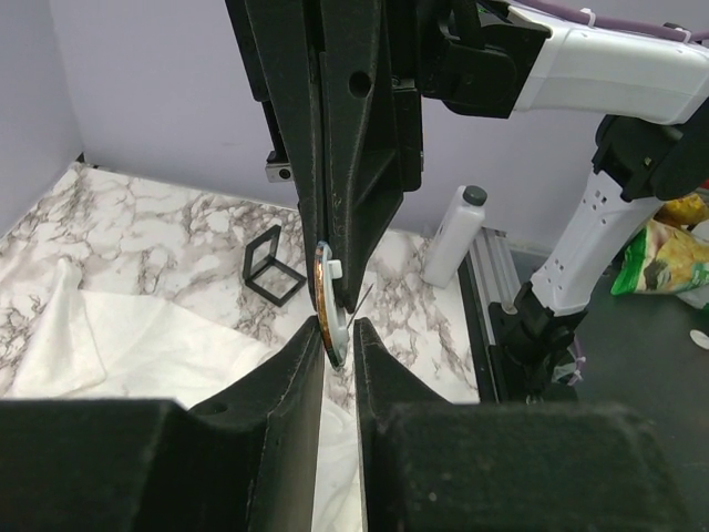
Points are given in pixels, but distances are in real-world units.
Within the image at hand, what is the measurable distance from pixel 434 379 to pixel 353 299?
0.495 meters

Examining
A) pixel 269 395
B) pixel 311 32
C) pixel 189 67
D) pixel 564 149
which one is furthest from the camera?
pixel 564 149

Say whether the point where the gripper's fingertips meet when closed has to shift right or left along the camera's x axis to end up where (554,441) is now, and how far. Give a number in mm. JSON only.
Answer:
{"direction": "right", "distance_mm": 21}

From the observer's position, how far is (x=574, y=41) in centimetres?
28.4

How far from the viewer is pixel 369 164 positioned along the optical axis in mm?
182

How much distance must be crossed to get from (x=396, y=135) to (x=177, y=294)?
0.519 m

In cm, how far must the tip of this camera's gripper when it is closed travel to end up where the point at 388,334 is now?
51.7

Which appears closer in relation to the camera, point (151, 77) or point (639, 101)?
point (639, 101)

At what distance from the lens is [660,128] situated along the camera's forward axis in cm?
37.7

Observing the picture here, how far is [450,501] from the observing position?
0.030 m

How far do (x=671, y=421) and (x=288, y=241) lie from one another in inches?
26.54

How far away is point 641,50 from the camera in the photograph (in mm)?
309

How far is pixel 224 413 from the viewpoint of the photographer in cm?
6.9

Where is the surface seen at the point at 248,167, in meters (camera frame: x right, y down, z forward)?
(-0.204, -0.194, 0.813)

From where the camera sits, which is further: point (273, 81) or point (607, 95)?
point (607, 95)

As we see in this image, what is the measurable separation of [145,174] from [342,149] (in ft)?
2.623

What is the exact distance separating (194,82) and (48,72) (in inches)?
8.34

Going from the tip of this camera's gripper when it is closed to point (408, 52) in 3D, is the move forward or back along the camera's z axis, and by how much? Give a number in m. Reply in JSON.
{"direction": "forward", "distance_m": 0.036}

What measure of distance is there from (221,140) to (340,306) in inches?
27.98

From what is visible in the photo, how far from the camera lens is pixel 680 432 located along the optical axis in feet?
2.141

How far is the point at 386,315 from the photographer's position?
68.3 centimetres

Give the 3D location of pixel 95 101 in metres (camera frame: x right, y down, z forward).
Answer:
(-0.446, -0.289, 0.732)

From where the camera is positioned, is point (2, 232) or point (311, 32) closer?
point (311, 32)

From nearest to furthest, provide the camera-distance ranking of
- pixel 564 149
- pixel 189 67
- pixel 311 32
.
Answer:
pixel 311 32, pixel 189 67, pixel 564 149

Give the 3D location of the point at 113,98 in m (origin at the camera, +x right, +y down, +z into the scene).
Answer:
(-0.413, -0.293, 0.727)

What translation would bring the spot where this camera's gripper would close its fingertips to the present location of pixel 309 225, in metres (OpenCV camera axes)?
(-0.011, -0.035, 0.008)

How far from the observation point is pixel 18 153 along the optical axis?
623mm
